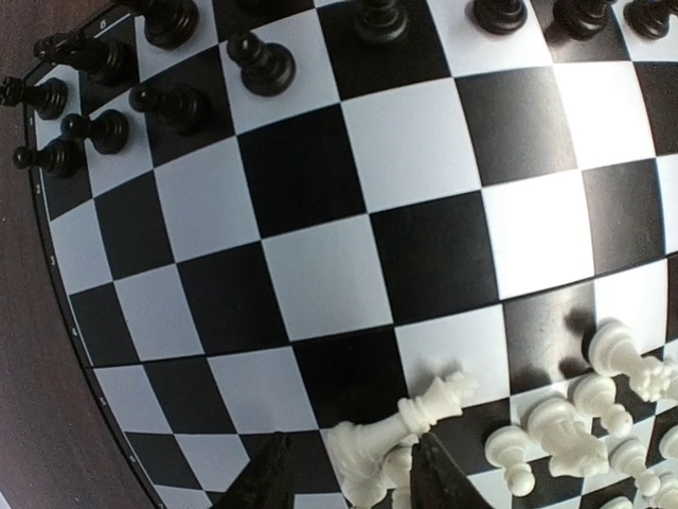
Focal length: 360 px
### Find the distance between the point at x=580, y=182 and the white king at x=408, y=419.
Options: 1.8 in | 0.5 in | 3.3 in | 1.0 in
3.3 in

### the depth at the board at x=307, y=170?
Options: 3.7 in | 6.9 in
3.7 in

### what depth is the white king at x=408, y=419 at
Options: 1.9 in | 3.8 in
3.8 in

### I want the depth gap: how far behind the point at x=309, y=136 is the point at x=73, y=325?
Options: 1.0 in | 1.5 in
1.0 in

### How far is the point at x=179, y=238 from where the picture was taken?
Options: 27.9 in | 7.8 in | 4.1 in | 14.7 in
4.1 in

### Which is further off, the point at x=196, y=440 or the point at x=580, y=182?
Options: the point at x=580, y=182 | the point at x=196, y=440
the point at x=196, y=440

